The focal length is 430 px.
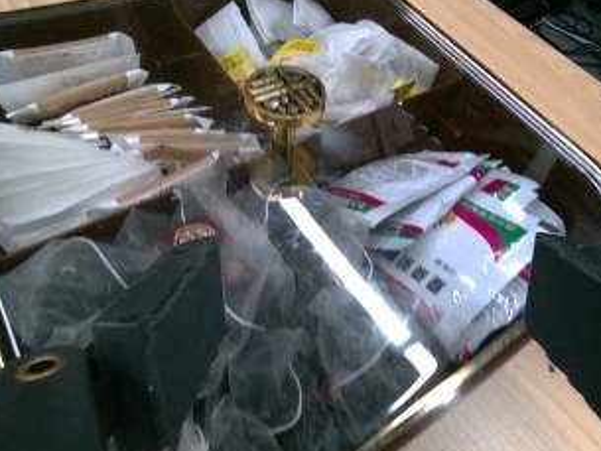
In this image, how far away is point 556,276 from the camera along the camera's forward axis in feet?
0.26

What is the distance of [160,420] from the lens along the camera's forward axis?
0.07 metres

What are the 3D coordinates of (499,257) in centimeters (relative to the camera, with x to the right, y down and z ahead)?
(8.6, 1.4, 17.8)

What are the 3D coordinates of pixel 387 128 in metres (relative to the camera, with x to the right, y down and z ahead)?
(0.048, -0.053, 0.235)

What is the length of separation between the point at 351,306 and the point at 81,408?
113mm

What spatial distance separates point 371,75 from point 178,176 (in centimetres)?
12.4

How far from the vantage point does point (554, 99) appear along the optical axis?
0.33 meters

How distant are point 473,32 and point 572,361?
36.8cm

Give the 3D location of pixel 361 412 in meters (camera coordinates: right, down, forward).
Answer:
(0.021, 0.064, 0.145)

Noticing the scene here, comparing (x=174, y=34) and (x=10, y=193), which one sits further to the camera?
(x=174, y=34)

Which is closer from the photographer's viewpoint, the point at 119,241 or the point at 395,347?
the point at 395,347

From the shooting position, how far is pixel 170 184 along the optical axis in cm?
18.1

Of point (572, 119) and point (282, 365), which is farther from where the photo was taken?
point (572, 119)

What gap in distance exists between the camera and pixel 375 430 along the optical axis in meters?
0.13

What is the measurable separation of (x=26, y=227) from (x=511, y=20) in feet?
1.36

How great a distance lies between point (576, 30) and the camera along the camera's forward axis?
1580 mm

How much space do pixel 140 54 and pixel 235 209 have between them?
5.69 inches

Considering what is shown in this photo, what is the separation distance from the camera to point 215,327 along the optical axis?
93 millimetres

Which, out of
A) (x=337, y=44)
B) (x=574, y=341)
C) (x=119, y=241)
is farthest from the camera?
(x=337, y=44)

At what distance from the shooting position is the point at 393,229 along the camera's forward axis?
0.619ft

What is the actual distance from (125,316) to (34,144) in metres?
0.15

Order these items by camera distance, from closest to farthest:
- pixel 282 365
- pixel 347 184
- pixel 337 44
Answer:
pixel 282 365 → pixel 347 184 → pixel 337 44

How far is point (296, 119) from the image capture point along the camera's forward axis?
6.52 inches
